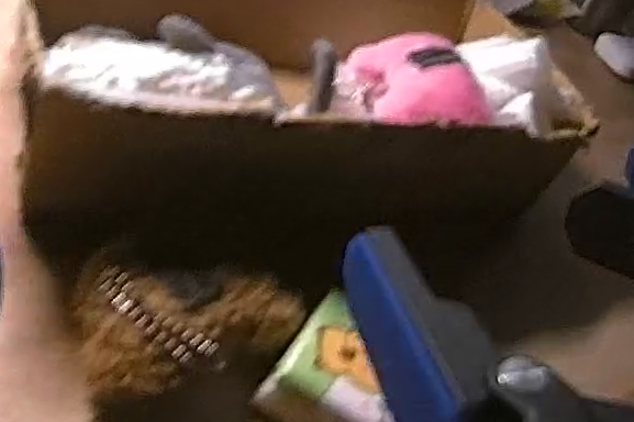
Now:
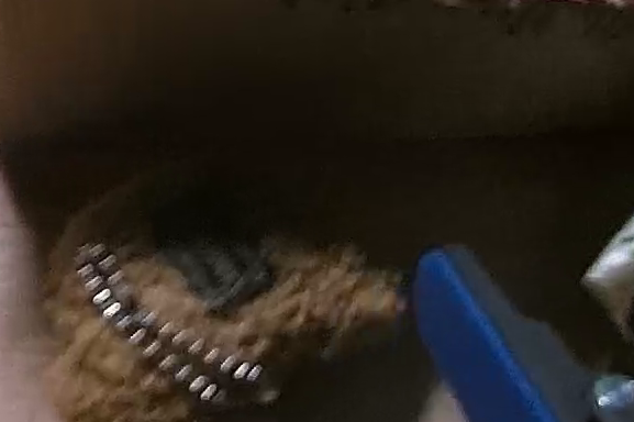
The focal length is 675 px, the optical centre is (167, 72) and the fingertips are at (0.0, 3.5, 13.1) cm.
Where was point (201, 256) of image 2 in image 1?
[178, 276]
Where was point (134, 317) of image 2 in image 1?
[139, 309]
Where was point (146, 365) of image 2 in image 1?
[148, 339]
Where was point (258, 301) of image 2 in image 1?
[213, 304]
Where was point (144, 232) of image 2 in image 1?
[142, 262]
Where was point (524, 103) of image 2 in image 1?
[388, 194]
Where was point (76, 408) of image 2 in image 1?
[102, 368]
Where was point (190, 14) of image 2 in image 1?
[170, 134]
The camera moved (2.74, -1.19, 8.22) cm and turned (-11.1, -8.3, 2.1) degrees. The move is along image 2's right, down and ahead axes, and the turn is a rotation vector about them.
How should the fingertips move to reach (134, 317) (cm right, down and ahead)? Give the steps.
In image 1: (139, 309)
Lens distortion: small
Without the rotation = (139, 309) rotated by (11.1, 8.3, -2.1) degrees = (242, 170)
Disparity in y = 170 - 317 = -147 px
Pixels from centre = 170 - 72 = 98 px
Depth = (focal length * move down - pixels from centre * move ahead) / disparity = (675 * (-1.19) - 98 * 8.22) / (-147) = (-803.25 - 805.56) / (-147) = -1608.81 / (-147) = 10.9 cm
Right of the camera: about -0.6 cm
Down from the camera: about 4.2 cm
Offset = (right, down, depth) - fingertips = (-0.6, 4.2, 10.9) - (0.0, 3.5, 13.1) = (-0.6, 0.7, -2.2) cm
If I closed now, would that point be between the fingertips? yes
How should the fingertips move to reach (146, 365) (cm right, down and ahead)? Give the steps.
In image 1: (148, 339)
Lens distortion: large, but it has little effect on this depth
Without the rotation = (148, 339) rotated by (11.1, 8.3, -2.1) degrees = (252, 197)
Disparity in y = 197 - 365 = -168 px
Pixels from centre = 197 - 72 = 125 px
Depth = (focal length * move down - pixels from centre * move ahead) / disparity = (675 * (-1.19) - 125 * 8.22) / (-168) = (-803.25 - 1027.5) / (-168) = -1830.75 / (-168) = 10.9 cm
Right of the camera: about -0.4 cm
Down from the camera: about 5.1 cm
Offset = (right, down, depth) - fingertips = (-0.4, 5.1, 10.9) - (0.0, 3.5, 13.1) = (-0.4, 1.6, -2.2) cm
If I closed now, would that point be between the fingertips? yes
